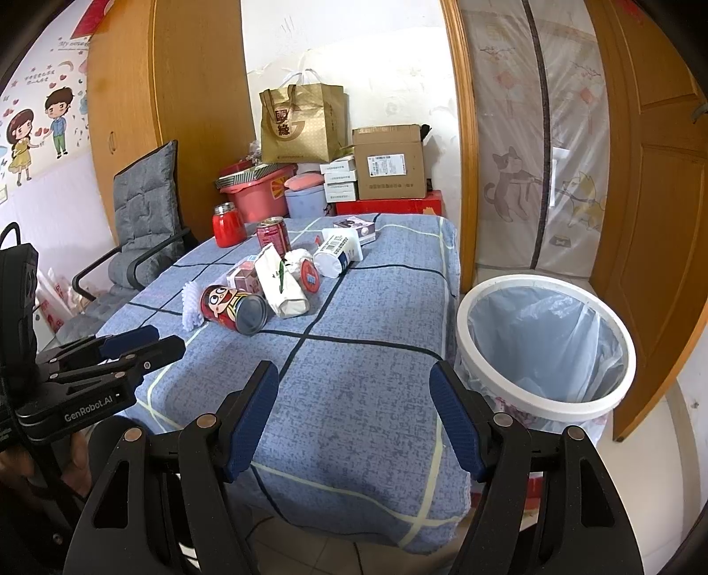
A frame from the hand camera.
Out of point (271, 353) and point (119, 326), the one further from the camera is point (119, 326).
Out of point (378, 199) and point (559, 338), the one further from the camera is point (378, 199).
Out of point (579, 266) and point (221, 123), the one further from the camera is point (579, 266).
The real-world distance between point (119, 326) and point (559, 338) is approximately 741 mm.
